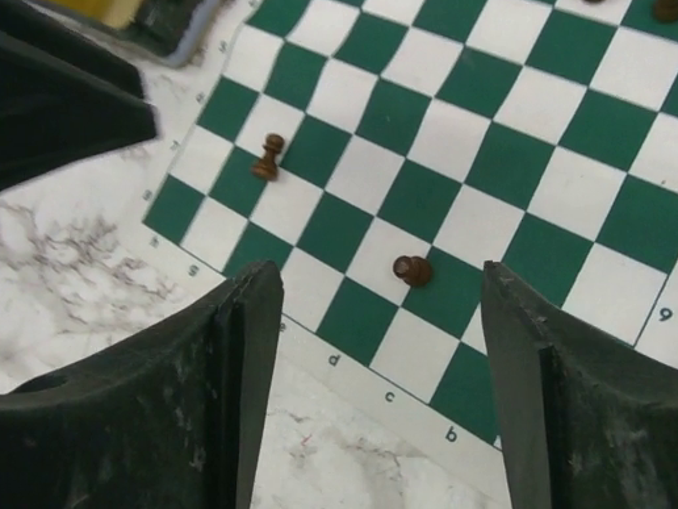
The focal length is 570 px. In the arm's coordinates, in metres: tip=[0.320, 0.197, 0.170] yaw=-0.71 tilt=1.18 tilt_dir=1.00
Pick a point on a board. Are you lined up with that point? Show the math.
Board: pixel (520, 126)
Going straight down, the gripper lands at: (488, 319)
Error right in the image ~ 0.024 m
Error up in the image ~ 0.100 m
Image right, in the arm's axes = (cos(yaw), sin(yaw)) = (cos(-0.71), sin(-0.71)) = (0.758, -0.652)
Image up, in the arm's axes = (-sin(yaw), cos(yaw)) = (0.652, 0.758)
Move = error right * image right + error up * image up = 0.024 * (0.758, -0.652) + 0.100 * (0.652, 0.758) = (0.083, 0.060) m
Goal = tip + move = (0.320, 0.197) + (0.083, 0.060) = (0.403, 0.257) m
Distance to move = sqrt(0.083**2 + 0.060**2) = 0.102 m
Lined up (within 0.02 m)? 0.102 >= 0.02, so no
